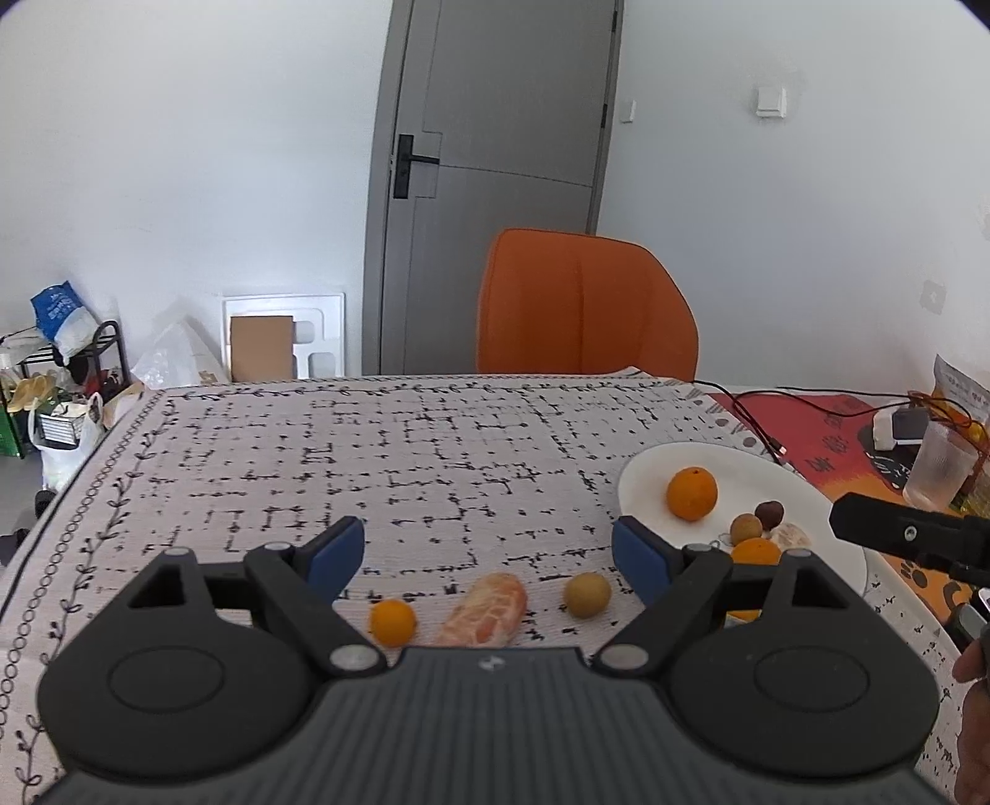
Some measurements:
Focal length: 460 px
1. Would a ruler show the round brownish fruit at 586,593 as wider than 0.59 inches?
Yes
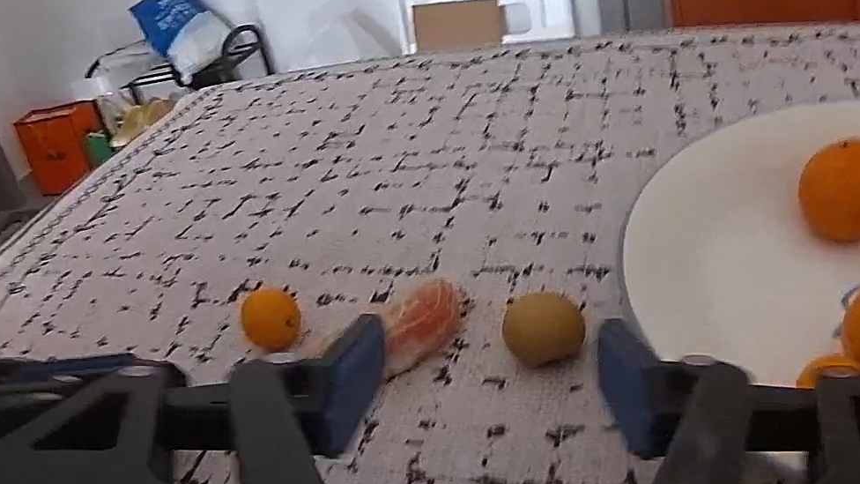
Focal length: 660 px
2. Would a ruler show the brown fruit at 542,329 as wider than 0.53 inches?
Yes
